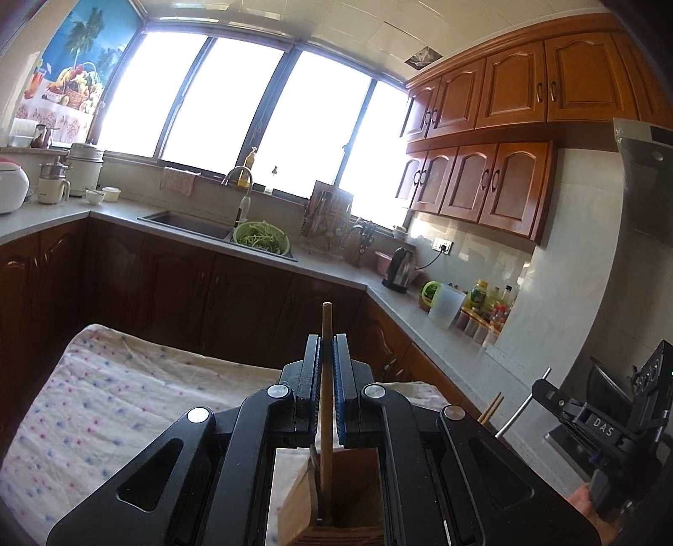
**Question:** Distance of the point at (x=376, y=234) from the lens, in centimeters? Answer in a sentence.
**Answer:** The camera sees the point at (x=376, y=234) at a depth of 169.2 cm.

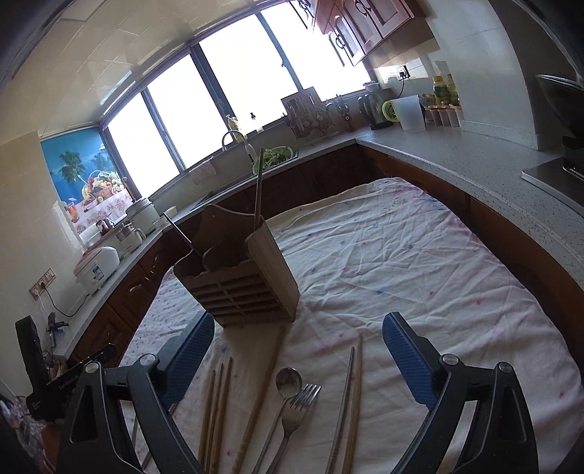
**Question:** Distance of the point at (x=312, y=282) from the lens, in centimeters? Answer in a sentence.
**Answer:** The camera sees the point at (x=312, y=282) at a depth of 36.3 cm.

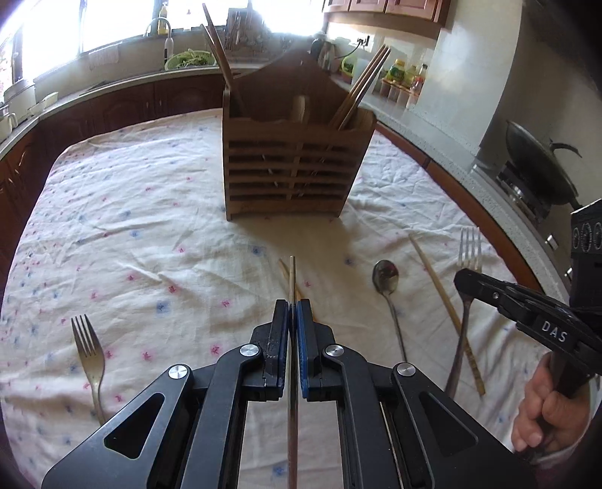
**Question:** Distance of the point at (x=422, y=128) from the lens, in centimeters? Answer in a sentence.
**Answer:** The camera sees the point at (x=422, y=128) at a depth of 59.1 cm.

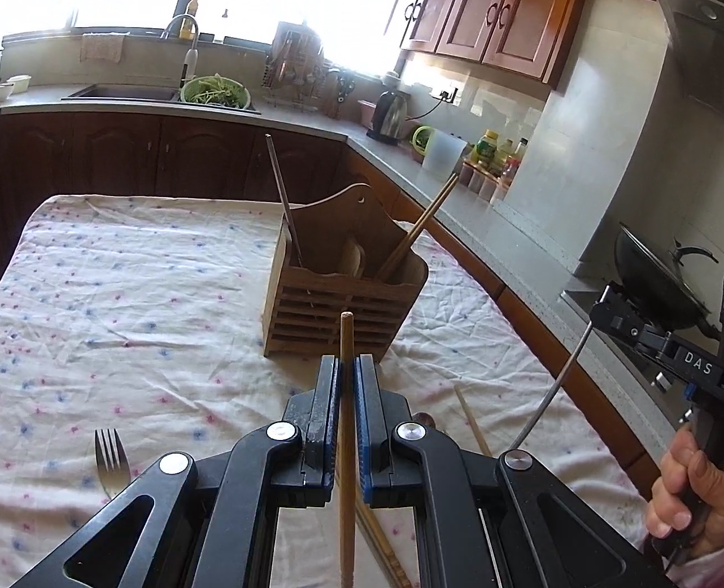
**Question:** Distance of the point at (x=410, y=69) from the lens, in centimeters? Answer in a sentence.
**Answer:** The camera sees the point at (x=410, y=69) at a depth of 179.5 cm.

